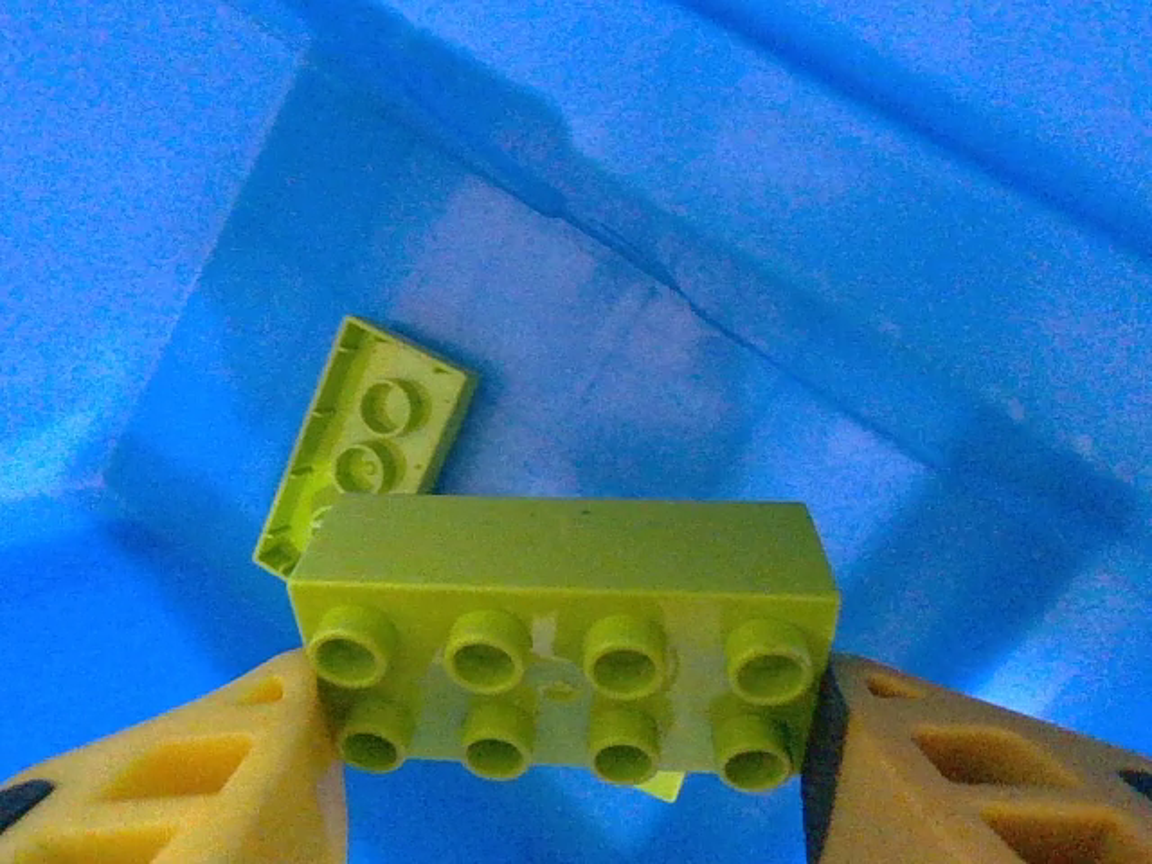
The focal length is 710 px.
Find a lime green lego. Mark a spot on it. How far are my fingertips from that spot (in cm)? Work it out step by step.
Where the fingertips would meet: at (578, 701), depth: about 9.3 cm
Lime green lego: at (630, 639), depth: about 7.7 cm
Forward = object depth - fingertip depth = 7.7 - 9.3 = -1.6 cm
Right of the fingertips: about 0.5 cm
Down from the fingertips: about -1.3 cm
Straight-line distance = sqrt(forward^2 + right^2 + down^2) = sqrt((-1.6)^2 + 0.5^2 + (-1.3)^2) = 2.1 cm
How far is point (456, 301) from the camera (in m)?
0.164
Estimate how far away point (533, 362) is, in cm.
16.1
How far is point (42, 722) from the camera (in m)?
0.135
